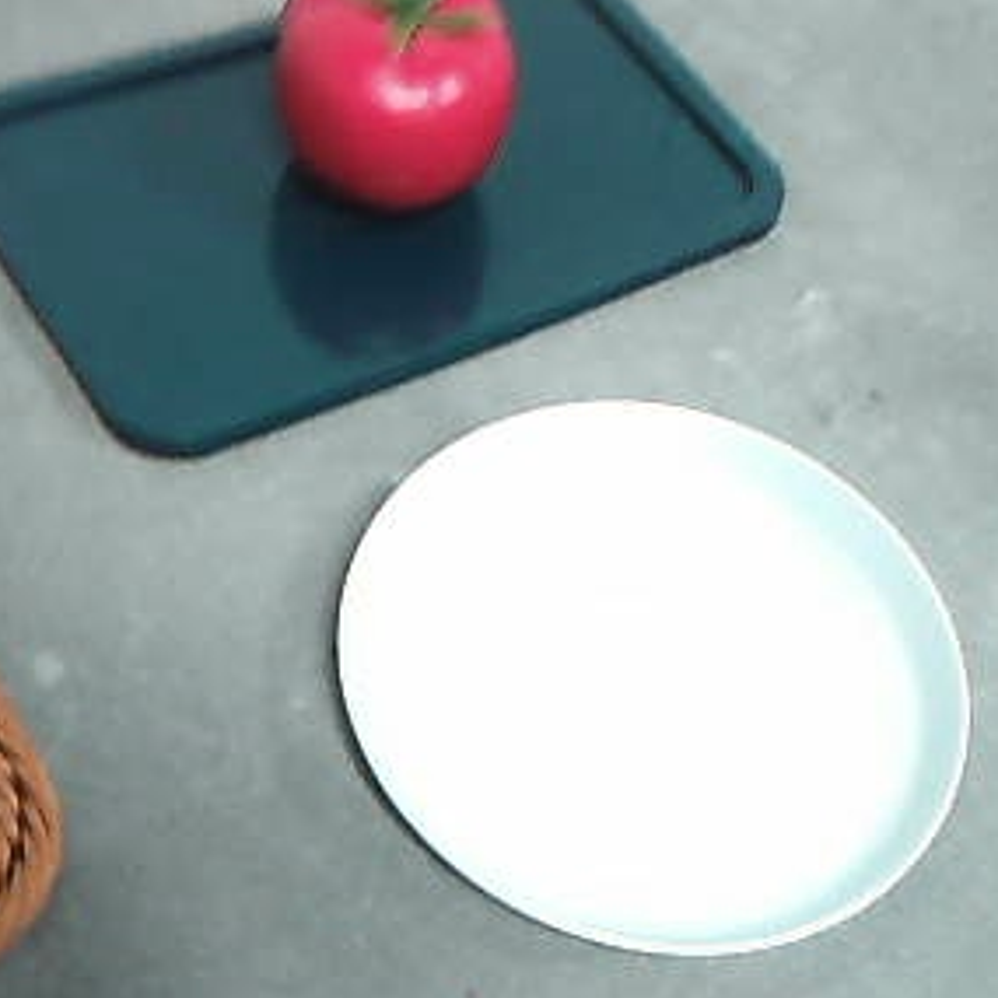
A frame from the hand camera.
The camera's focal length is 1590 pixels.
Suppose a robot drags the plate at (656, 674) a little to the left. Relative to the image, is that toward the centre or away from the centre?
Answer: toward the centre
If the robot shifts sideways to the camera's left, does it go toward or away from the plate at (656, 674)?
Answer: away from
